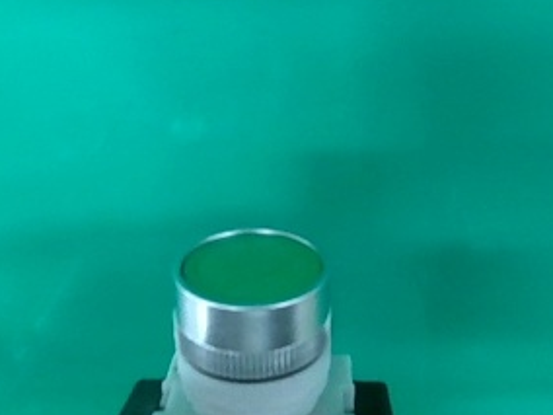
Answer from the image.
[request] How far away does the surface at (45, 244) sit from the point where this was shot, in inches?
[reply] 8.4in
[request] Estimate how far from the lens the surface at (88, 392) is. Measure in inches.
[reply] 9.4in
[request] Would you say the surface at (351, 113) is behind the surface at (460, 377), depth-wise, from the camera's view? Answer yes or no.
[reply] No
[request] How far apart, point to point, are the surface at (460, 377) and the surface at (298, 104), in inches?
[reply] 3.8in
[request] Please verify whether the lens is less than 10in from the surface at (76, 137). Answer yes or no.
[reply] Yes
[request] Could you estimate how far the surface at (90, 41) is from the camera, in inches?
[reply] 7.2in
[request] Does the surface at (298, 104) lie beyond 10in of the camera? Answer yes or no.
[reply] No
[request] How far is the surface at (351, 113) away from the surface at (45, 244), in inches?
[reply] 3.7in
